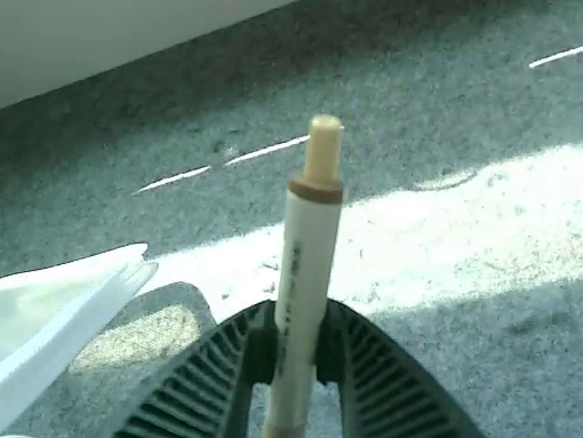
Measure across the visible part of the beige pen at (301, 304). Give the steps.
Actual size ~ 1.1 cm
Edges: (277, 301), (326, 307)
Apparent size = sqrt((326 - 277)**2 + (307 - 301)**2) = 49 px
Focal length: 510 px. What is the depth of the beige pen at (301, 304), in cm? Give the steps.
Depth = focal length * actual size / apparent size = 510 * 1.1 / 49 = 11.4 cm
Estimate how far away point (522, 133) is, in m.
0.336
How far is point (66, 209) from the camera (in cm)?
43.3
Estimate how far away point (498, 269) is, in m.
0.300
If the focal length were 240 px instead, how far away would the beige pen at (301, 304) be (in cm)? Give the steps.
Depth = focal length * actual size / apparent size = 240 * 1.1 / 49 = 5.4 cm
